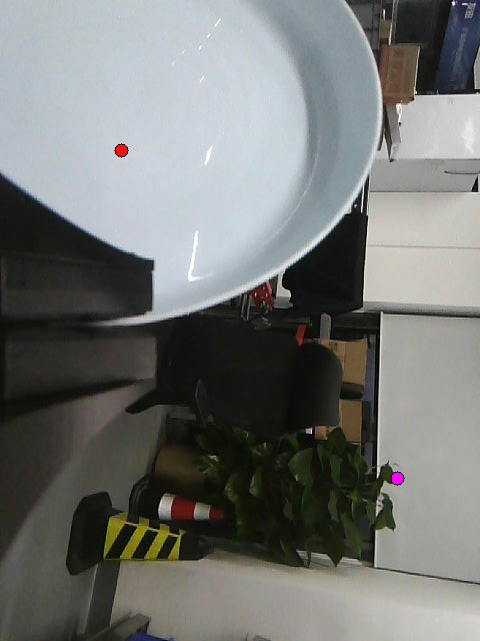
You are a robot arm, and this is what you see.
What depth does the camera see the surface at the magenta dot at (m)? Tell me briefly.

Roughly 2.94 m.

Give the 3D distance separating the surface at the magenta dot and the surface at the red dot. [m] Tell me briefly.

Estimated: 3.08 m.

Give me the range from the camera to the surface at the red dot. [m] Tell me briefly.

About 0.16 m from the camera.

